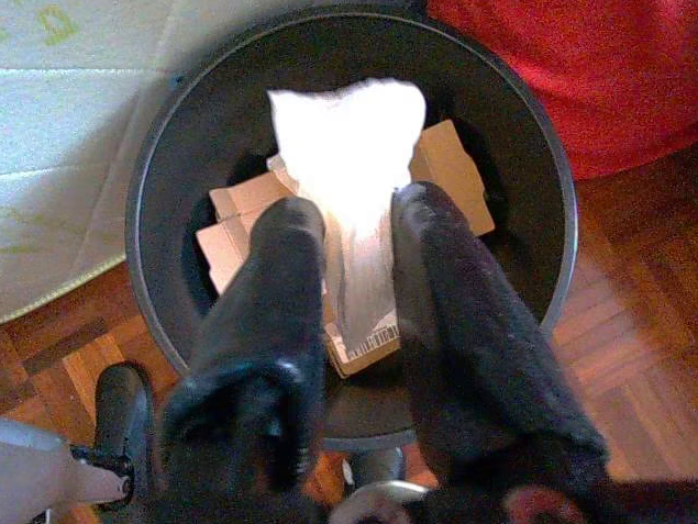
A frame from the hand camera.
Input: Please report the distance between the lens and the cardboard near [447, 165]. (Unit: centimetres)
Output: Its depth is about 33.3 centimetres.
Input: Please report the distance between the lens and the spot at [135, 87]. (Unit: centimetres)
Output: Its depth is about 27.9 centimetres.
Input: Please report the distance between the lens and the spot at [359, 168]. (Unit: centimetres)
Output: Its depth is about 10.2 centimetres.
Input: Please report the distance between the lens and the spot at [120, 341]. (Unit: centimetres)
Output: Its depth is about 55.3 centimetres.
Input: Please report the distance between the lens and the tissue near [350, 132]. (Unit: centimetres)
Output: Its depth is about 10.5 centimetres.
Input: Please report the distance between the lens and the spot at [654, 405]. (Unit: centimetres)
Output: Its depth is about 52.9 centimetres.
